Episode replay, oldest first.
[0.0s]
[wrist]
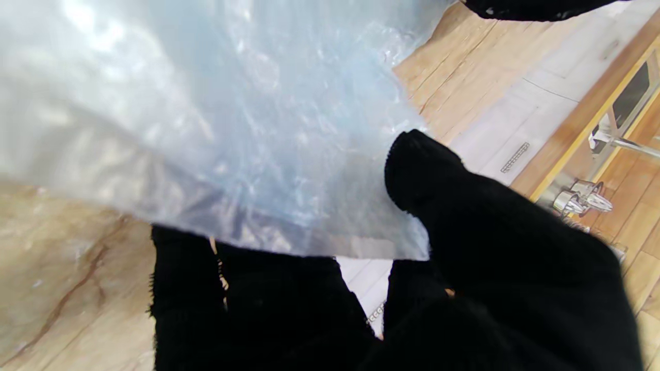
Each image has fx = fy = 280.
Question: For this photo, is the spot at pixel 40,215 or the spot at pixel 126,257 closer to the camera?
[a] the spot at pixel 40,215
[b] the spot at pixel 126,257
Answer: [a] the spot at pixel 40,215

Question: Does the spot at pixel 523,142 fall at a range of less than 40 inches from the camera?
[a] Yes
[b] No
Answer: [a] Yes

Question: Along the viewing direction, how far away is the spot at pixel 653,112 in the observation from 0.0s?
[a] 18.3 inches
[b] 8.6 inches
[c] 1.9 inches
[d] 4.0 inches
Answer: [a] 18.3 inches

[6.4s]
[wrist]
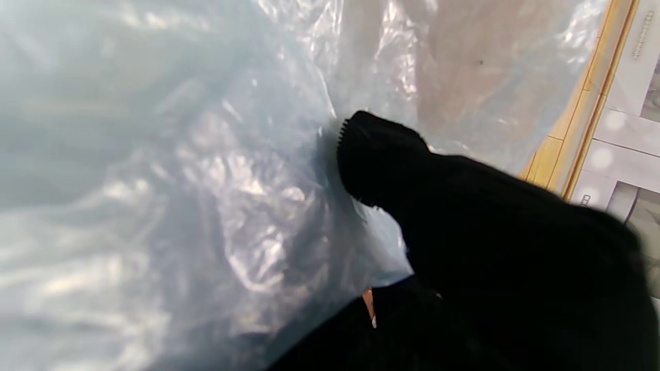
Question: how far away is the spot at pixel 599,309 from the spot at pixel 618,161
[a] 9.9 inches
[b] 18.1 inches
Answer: [b] 18.1 inches

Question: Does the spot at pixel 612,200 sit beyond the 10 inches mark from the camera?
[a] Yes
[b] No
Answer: [a] Yes

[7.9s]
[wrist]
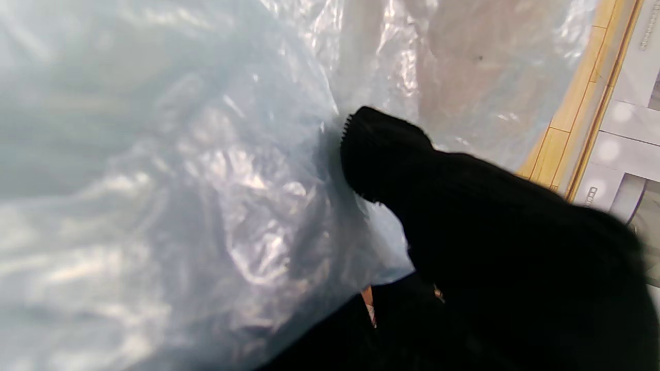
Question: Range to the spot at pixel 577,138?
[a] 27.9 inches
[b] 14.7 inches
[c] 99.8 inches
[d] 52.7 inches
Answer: [b] 14.7 inches

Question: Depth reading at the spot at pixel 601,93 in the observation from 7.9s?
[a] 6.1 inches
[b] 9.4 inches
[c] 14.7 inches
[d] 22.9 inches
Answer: [c] 14.7 inches

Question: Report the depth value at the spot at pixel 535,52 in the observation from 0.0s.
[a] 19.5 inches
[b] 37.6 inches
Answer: [a] 19.5 inches

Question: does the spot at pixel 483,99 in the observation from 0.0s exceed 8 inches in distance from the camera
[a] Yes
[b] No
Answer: [a] Yes

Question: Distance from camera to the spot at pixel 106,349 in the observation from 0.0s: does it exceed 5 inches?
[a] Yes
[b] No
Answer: [a] Yes

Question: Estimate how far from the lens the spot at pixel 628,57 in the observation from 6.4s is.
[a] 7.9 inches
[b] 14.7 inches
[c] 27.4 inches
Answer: [b] 14.7 inches

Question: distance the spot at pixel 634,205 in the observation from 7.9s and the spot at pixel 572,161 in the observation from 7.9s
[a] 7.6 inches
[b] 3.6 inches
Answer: [b] 3.6 inches

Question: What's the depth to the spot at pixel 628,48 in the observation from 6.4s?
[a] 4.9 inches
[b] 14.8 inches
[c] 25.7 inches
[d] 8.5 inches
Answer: [b] 14.8 inches

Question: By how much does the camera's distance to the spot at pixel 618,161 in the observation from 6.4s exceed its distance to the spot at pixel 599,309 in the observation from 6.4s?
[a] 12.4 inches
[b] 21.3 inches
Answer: [a] 12.4 inches

